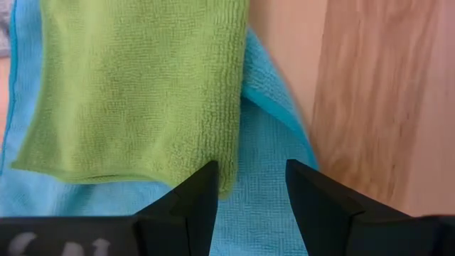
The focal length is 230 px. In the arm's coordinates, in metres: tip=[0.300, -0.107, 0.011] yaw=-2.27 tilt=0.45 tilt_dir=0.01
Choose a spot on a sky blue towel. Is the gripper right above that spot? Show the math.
Sky blue towel: pixel (257, 230)
Going straight down, the gripper lands at: (258, 164)
Gap right in the image ≈ -0.002 m
Gap up in the image ≈ -0.038 m
Image right, in the arm's axes = (cos(yaw), sin(yaw)) = (cos(-2.27), sin(-2.27)) = (-0.644, -0.765)
Image up, in the arm's axes = (-sin(yaw), cos(yaw)) = (0.765, -0.644)
Move = gap right × image right + gap up × image up = -0.002 × (-0.644, -0.765) + (-0.038) × (0.765, -0.644) = (-0.028, 0.026) m
Target = tip + move = (0.300, -0.107) + (-0.028, 0.026) = (0.272, -0.081) m
Distance to move = √((-0.028)² + 0.026²) = 0.038 m
Lined up (within 0.02 m)? 0.038 ≥ 0.02, so no
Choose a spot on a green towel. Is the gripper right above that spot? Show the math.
Green towel: pixel (136, 116)
Going straight down, the gripper lands at: (258, 164)
Gap right in the image ≈ -0.072 m
Gap up in the image ≈ 0.027 m
Image right, in the arm's axes = (cos(yaw), sin(yaw)) = (cos(-2.27), sin(-2.27)) = (-0.644, -0.765)
Image up, in the arm's axes = (-sin(yaw), cos(yaw)) = (0.765, -0.644)
Move = gap right × image right + gap up × image up = -0.072 × (-0.644, -0.765) + 0.027 × (0.765, -0.644) = (0.067, 0.038) m
Target = tip + move = (0.300, -0.107) + (0.067, 0.038) = (0.367, -0.069) m
Distance to move = √(0.067² + 0.038²) = 0.077 m
Lined up (within 0.02 m)? 0.077 ≥ 0.02, so no
